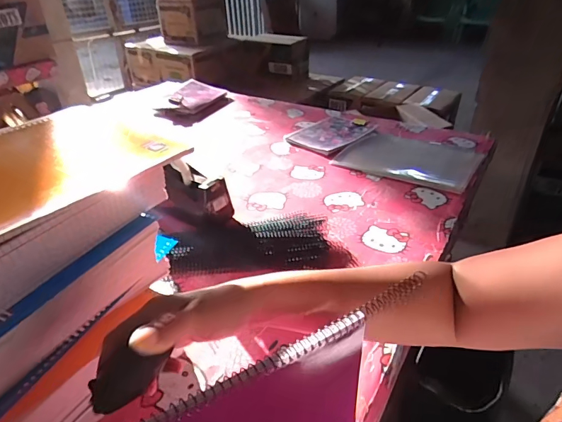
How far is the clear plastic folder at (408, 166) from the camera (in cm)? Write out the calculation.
Endpoints: (344, 148), (472, 176)
True size ≈ 32.9 cm
Size in the image = sqrt((472 - 344)^2 + (176 - 148)^2) = 131 px
Focal length ≈ 410 px
Depth = focal length * true size / size in the image = 410 * 32.9 / 131 = 103.0 cm
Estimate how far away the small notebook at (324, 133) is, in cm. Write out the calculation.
Endpoints: (284, 139), (375, 126)
True size ≈ 25.7 cm
Size in the image = sqrt((375 - 284)^2 + (139 - 126)^2) = 92 px
Depth = focal length * true size / size in the image = 410 * 25.7 / 92 = 114.5 cm
